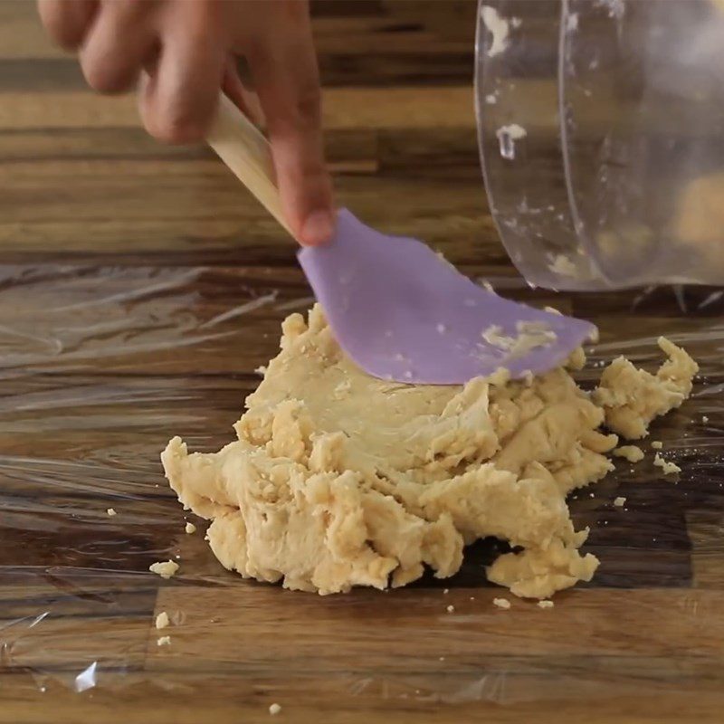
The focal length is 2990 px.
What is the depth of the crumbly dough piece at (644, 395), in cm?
93.2
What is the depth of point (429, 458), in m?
0.890
